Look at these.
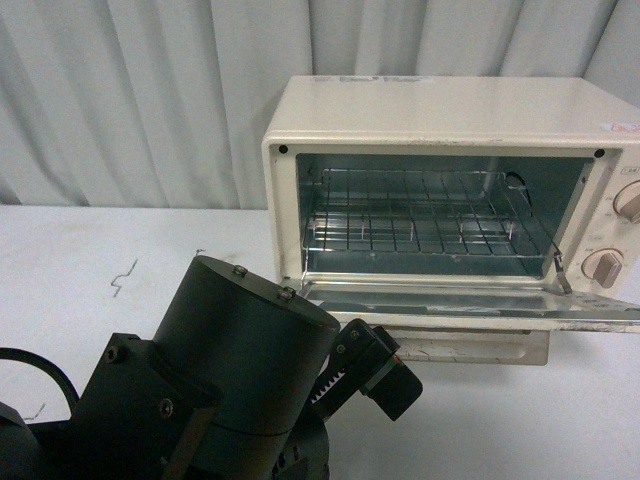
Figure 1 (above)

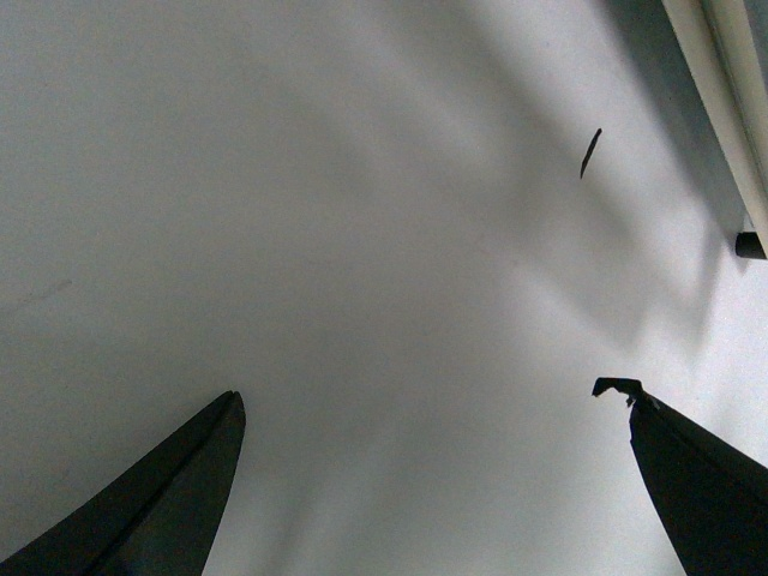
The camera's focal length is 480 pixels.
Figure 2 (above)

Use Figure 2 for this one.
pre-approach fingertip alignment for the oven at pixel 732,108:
right by 11.6 centimetres, up by 4.2 centimetres
